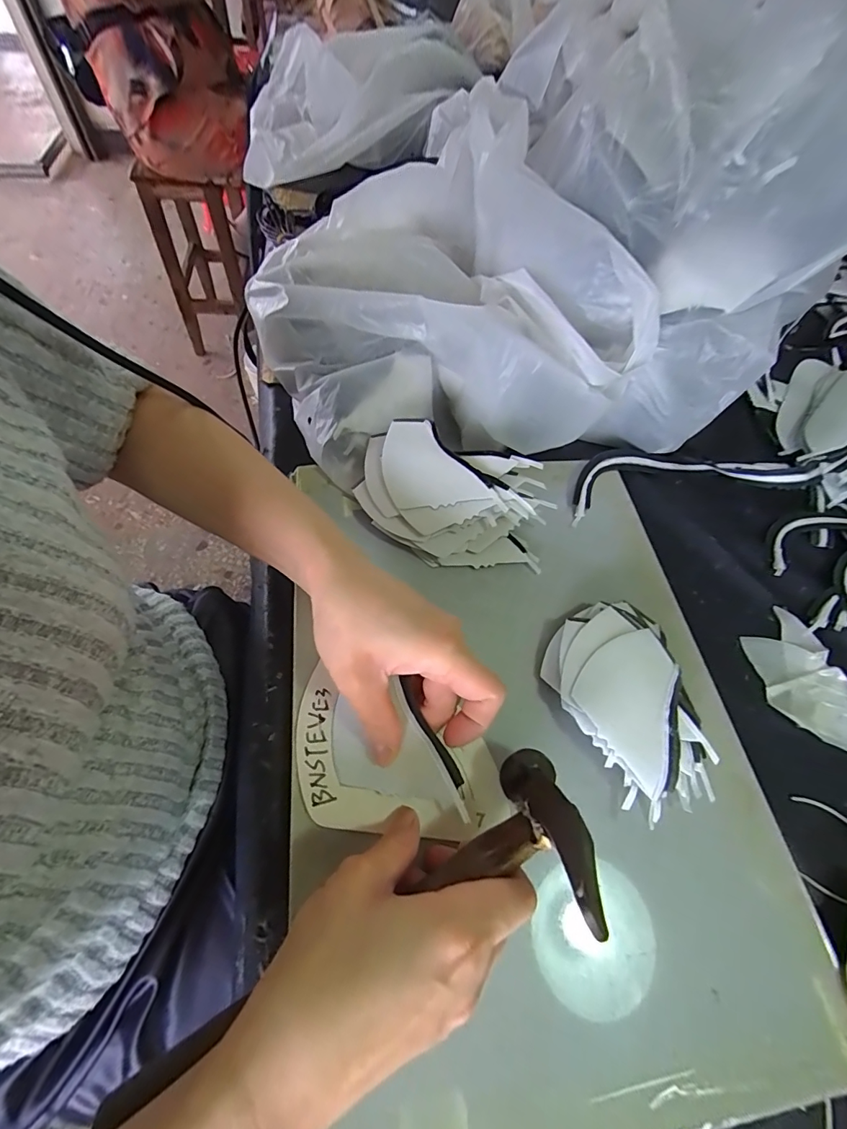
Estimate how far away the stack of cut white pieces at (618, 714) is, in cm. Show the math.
Opposite edges: (568, 616), (690, 809)
Real size ≈ 14.7 cm
Apparent size = √((690 - 568)² + (809 - 616)²) = 228 px
Focal length ≈ 440 px
Distance = focal length × real size / apparent size = 440 × 14.7 / 228 = 28.4 cm
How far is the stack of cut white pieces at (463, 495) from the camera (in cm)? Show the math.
Opposite edges: (352, 492), (536, 563)
Real size ≈ 15.0 cm
Apparent size = √((536 - 352)² + (563 - 492)²) = 197 px
Distance = focal length × real size / apparent size = 440 × 15.0 / 197 = 33.5 cm
